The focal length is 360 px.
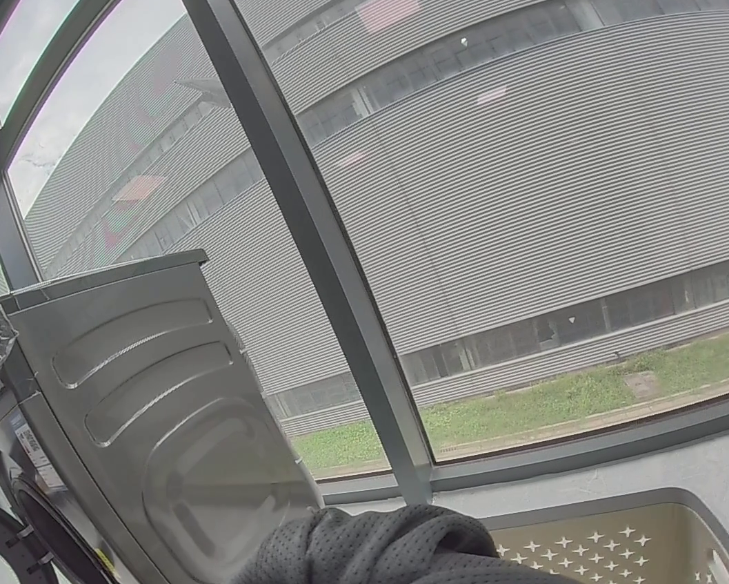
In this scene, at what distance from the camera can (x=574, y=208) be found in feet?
2.677

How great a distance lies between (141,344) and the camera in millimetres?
454

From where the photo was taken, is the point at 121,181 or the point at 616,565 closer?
the point at 616,565

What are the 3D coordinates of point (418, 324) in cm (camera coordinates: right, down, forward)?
(14.7, 8.3, 97.0)

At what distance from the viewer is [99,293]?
1.388 feet

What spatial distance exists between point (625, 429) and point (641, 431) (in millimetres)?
43

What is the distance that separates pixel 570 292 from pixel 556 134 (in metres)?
0.375

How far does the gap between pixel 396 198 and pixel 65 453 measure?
85.8cm

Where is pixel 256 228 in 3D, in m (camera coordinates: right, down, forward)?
(-0.305, -0.190, 1.027)

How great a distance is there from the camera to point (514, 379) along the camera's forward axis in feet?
3.028

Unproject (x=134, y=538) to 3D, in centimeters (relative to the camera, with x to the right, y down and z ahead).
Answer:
(-28.4, 29.0, 31.4)

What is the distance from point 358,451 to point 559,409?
63.5 centimetres

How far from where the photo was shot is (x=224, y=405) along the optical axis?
54.8 centimetres

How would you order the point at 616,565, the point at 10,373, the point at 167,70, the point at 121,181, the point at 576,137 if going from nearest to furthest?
the point at 10,373 → the point at 616,565 → the point at 576,137 → the point at 167,70 → the point at 121,181

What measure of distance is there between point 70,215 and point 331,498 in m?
1.587

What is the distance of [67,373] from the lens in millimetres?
339

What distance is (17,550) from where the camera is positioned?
0.408 meters

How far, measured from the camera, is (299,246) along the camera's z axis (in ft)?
2.808

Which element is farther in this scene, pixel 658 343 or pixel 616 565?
pixel 658 343

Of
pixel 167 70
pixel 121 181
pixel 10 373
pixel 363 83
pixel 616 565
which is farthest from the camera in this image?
pixel 121 181

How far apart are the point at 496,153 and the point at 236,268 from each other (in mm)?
779

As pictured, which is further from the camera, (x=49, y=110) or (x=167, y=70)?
(x=49, y=110)

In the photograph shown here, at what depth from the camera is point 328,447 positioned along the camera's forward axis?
44.57 inches
